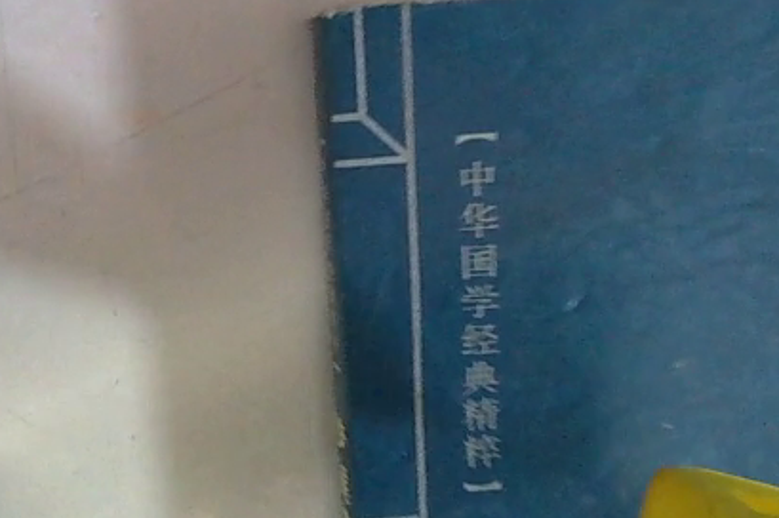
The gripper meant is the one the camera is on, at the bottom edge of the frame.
My fingers reach the blue book near (623, 347) once I move 1.7 inches right, 0.6 inches up and 0.5 inches forward.
